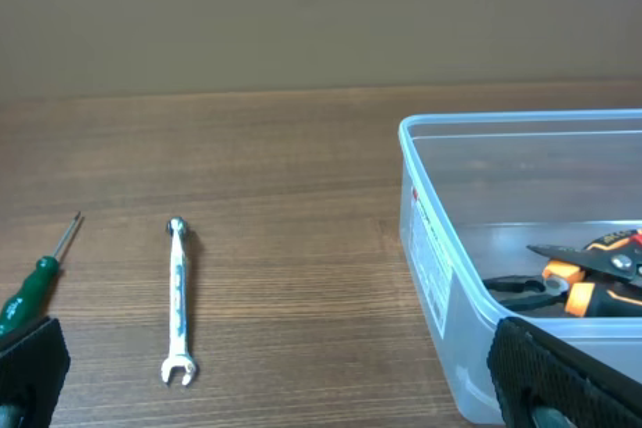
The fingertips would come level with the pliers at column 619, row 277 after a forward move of 16.1 centimeters.
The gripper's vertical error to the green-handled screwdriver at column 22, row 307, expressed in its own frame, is 13.5 centimeters down.
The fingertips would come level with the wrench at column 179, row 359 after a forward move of 12.4 centimeters.
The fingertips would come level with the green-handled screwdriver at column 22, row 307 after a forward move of 15.8 centimeters.
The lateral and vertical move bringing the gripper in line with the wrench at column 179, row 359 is 6.1 centimeters to the left and 14.3 centimeters down.
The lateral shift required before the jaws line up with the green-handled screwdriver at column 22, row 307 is 17.2 centimeters to the left.
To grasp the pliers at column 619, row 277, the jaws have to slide right.
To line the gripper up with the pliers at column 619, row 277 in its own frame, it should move 21.8 centimeters to the right and 11.2 centimeters down.
